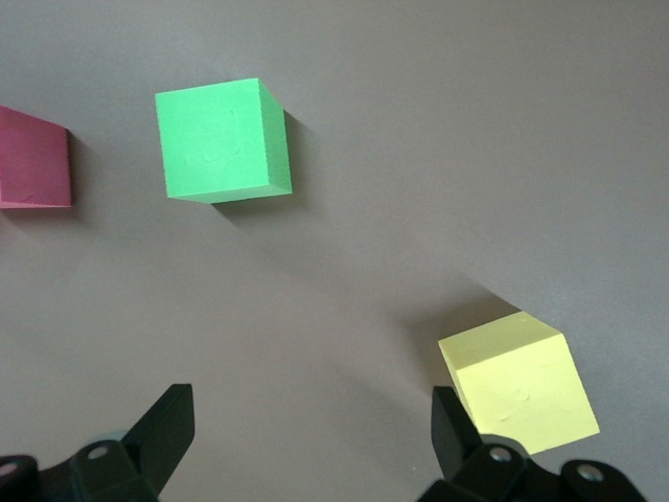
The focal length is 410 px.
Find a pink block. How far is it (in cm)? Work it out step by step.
Location: (33, 143)
Edges: (35, 117), (35, 207)
Apparent span = 207 − 117 = 90 px
Physical span ≈ 6.1 cm
Depth = focal length × physical span ÷ apparent span = 410 × 6.1 ÷ 90 = 27.8 cm
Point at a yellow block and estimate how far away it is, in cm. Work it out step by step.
Location: (512, 368)
Edges: (494, 321), (543, 450)
Apparent span = √((543 − 494)² + (450 − 321)²) = 138 px
Physical span ≈ 8.1 cm
Depth = focal length × physical span ÷ apparent span = 410 × 8.1 ÷ 138 = 24.1 cm
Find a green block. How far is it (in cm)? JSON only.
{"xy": [222, 130], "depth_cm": 22.8}
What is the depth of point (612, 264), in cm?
27.2
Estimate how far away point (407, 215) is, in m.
0.281
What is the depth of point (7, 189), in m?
0.250
